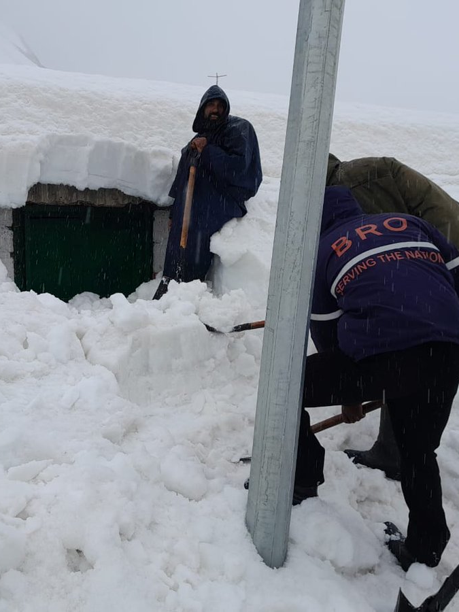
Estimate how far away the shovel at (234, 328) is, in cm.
333.4
